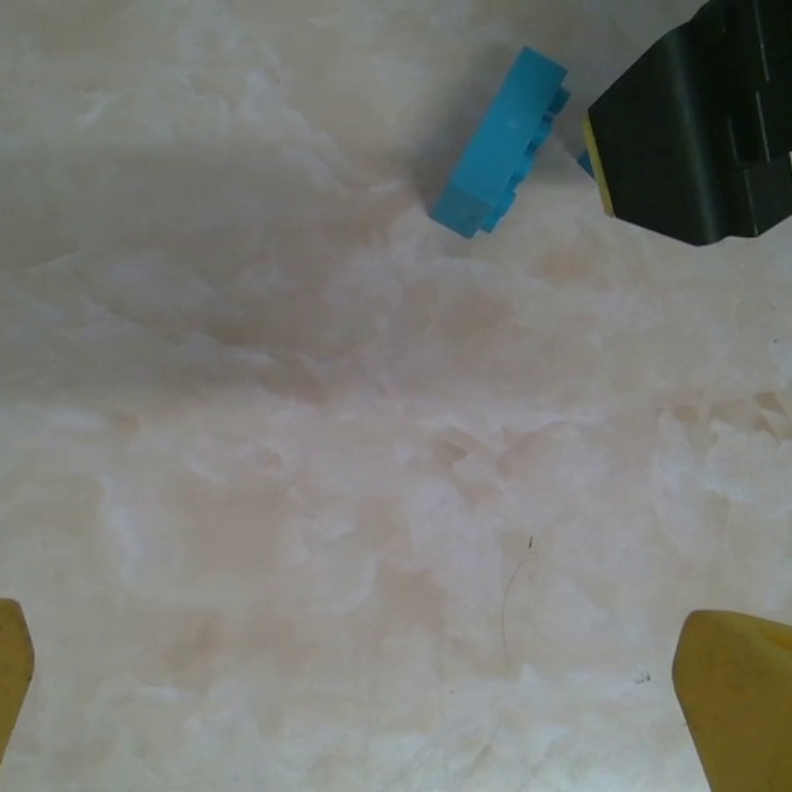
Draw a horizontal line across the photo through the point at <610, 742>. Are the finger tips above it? yes
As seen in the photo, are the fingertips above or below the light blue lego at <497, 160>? below
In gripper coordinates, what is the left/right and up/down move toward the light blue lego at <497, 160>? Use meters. 0.051 right and 0.048 up
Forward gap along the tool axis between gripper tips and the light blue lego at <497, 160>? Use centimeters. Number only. 17.6
